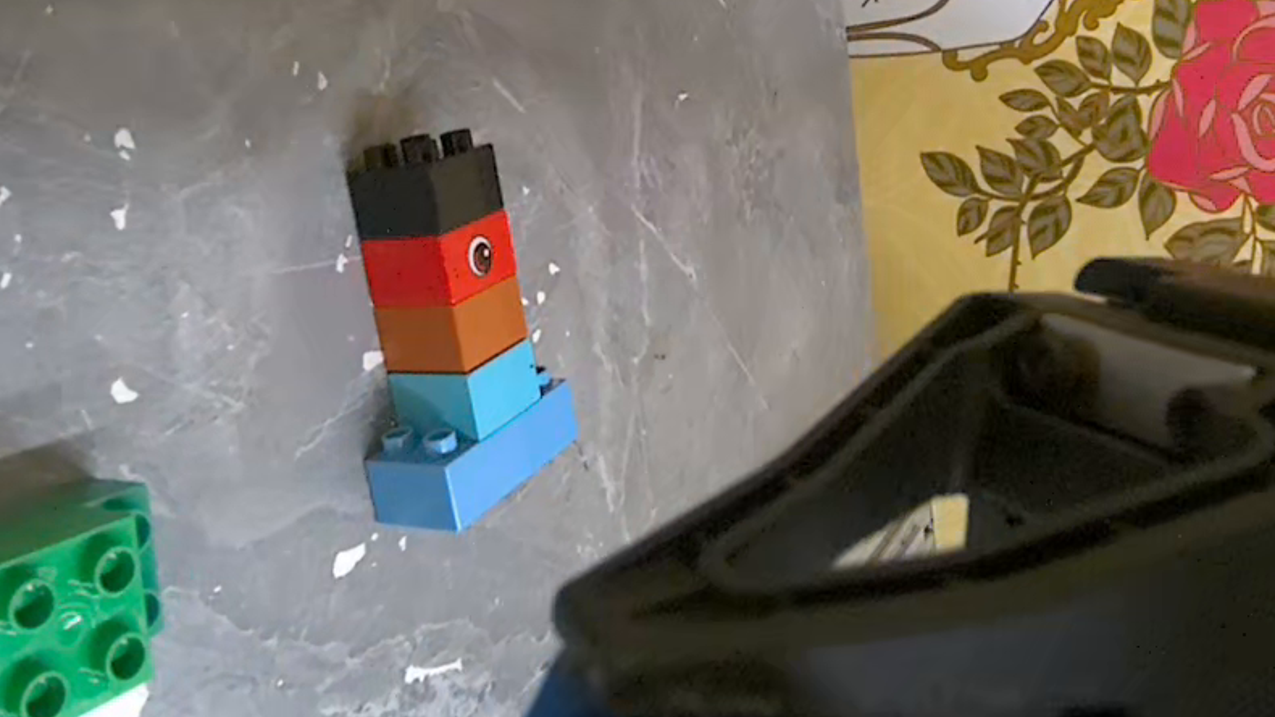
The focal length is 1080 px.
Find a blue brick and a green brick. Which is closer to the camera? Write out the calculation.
Blue brick: pixel (438, 478), depth ≈ 30.4 cm
Green brick: pixel (39, 593), depth ≈ 19.5 cm
Compare the depths: 19.5 < 30.4
Closer: green brick
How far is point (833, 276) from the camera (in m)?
0.660
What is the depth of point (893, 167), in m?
0.773
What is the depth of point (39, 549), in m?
0.196
